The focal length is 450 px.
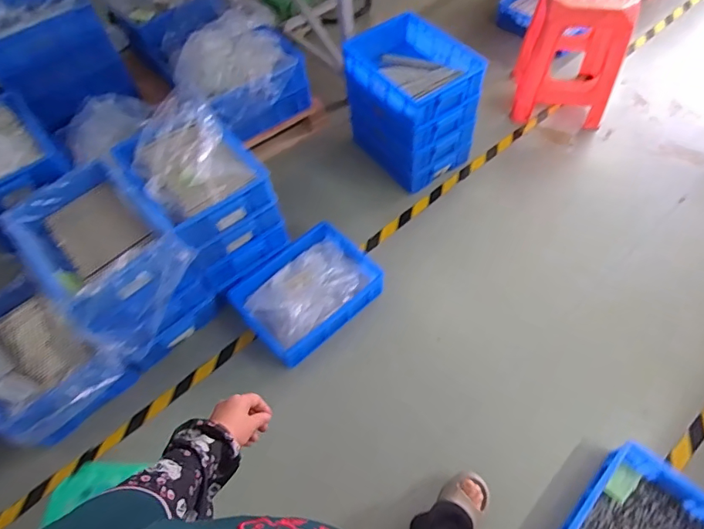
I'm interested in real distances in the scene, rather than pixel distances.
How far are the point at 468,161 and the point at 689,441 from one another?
113.1cm

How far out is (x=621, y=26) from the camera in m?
1.518

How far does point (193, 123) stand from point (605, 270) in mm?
1357

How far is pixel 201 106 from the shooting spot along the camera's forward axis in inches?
51.06

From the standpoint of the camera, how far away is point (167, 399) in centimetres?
133.1

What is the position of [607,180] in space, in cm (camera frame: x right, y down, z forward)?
(94.9, -31.2, 165.2)

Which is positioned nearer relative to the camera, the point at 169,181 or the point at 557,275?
the point at 169,181

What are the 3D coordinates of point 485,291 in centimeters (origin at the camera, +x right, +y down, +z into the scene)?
(43.0, 8.7, 143.3)

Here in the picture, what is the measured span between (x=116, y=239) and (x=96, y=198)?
0.133 meters

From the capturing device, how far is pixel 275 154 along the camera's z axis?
5.542ft

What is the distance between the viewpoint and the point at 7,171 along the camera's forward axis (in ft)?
4.443

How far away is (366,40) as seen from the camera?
159.6 cm

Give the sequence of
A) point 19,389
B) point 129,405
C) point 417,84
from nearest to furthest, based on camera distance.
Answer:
point 19,389, point 129,405, point 417,84

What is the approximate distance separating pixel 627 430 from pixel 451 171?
3.371 ft

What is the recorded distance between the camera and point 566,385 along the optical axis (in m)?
1.232

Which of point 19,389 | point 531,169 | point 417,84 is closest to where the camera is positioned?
point 19,389

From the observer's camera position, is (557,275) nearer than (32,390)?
No

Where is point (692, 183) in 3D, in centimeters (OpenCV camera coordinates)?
(121.7, -29.0, 157.8)

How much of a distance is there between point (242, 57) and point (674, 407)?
68.78 inches

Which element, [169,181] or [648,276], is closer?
[169,181]

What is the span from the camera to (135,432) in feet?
4.216

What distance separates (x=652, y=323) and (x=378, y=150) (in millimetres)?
1080

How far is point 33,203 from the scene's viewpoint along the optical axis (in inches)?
49.10
